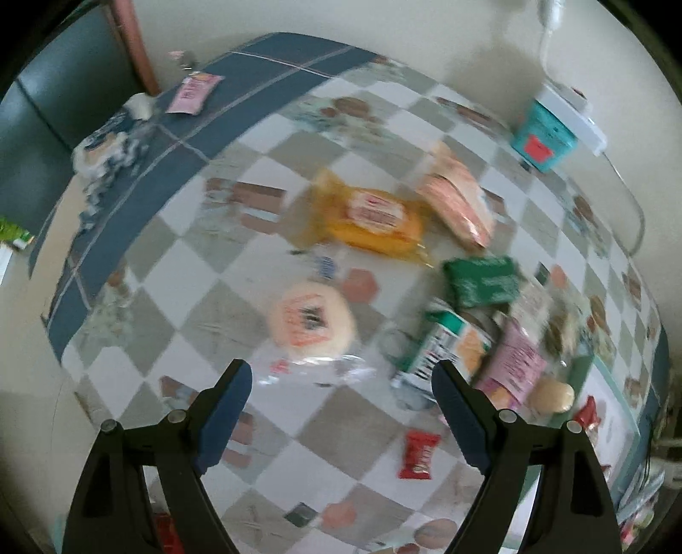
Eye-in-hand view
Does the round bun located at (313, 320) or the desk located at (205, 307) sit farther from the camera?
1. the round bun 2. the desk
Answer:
2
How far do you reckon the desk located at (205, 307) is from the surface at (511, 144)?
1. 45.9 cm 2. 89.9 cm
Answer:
1
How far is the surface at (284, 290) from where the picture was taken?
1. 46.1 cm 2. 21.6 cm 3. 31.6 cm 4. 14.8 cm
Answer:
2
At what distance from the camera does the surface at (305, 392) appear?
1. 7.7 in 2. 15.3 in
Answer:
1
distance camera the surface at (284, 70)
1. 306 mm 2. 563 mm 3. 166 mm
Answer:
1
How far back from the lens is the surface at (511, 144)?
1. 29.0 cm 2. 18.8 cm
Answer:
1
